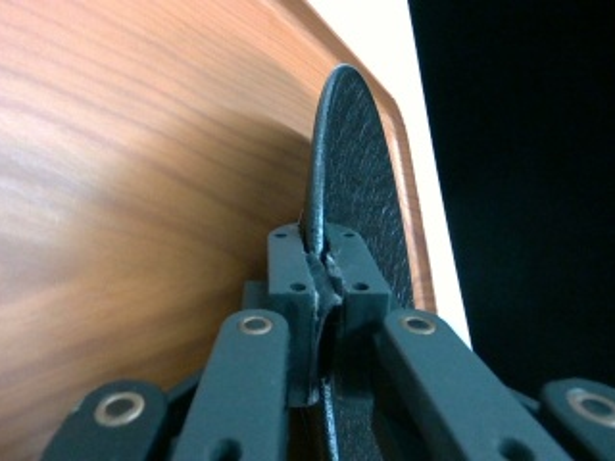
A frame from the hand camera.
> From the camera's point of view, is pixel (22, 319) or pixel (206, 231) farther away?
Pixel (206, 231).
> Which has the larger distance to the camera, pixel (283, 306) or pixel (118, 291)?
Pixel (118, 291).
> How far from the camera would you say the tray located at (64, 193) is? Answer in mm.
About 95 mm.
> does the camera sit more than 200 mm from pixel (427, 300)
Yes.
> Looking from the camera, how much further away is pixel (202, 212) than pixel (381, 419)? Answer in mm.
About 64 mm.
